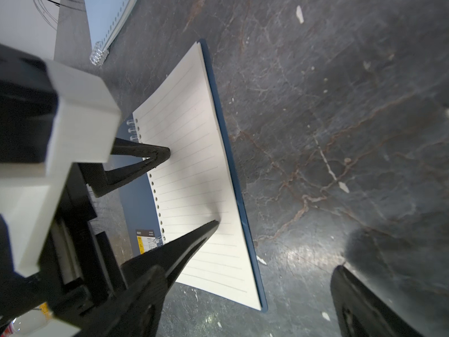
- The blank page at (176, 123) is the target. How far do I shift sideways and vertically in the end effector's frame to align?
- 7.4 centimetres to the left / 4.0 centimetres up
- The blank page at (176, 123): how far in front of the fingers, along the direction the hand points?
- 12.5 centimetres
